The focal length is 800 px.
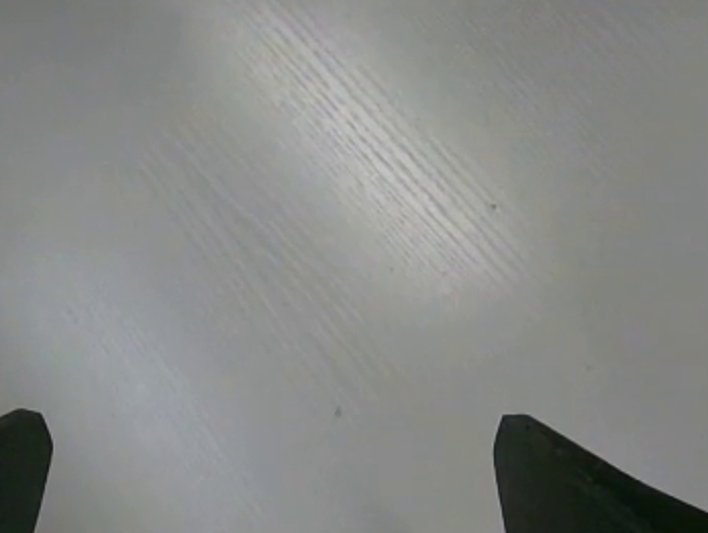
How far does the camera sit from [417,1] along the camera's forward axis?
0.361 m

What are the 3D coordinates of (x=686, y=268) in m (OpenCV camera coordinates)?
(0.129, 0.001, 0.320)

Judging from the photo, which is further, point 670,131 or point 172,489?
point 172,489

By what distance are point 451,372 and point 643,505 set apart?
0.237 metres

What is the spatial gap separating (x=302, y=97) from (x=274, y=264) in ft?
0.252

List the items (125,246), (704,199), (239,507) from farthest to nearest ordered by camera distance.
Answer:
1. (125,246)
2. (239,507)
3. (704,199)

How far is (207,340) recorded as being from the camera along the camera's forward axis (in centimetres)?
36.3

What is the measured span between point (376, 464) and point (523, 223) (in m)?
0.118

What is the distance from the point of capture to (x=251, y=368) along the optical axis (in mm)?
356

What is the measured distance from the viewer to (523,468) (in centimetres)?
13.3

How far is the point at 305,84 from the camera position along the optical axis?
36.8cm

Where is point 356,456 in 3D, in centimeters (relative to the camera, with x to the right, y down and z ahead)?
(0.1, 8.2, 34.0)

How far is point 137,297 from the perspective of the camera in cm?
37.4

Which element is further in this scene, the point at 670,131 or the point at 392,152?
the point at 392,152

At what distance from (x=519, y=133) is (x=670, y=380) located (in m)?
0.116

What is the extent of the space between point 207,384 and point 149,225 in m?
0.081

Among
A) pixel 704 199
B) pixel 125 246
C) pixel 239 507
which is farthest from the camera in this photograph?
pixel 125 246

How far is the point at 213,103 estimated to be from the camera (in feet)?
1.239

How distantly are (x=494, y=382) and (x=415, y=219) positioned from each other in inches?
3.02

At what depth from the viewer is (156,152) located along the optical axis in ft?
1.252

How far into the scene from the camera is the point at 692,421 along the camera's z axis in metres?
0.312

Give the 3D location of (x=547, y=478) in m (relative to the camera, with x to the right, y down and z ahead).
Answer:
(0.029, 0.032, 0.120)

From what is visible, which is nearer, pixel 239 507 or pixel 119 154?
pixel 239 507
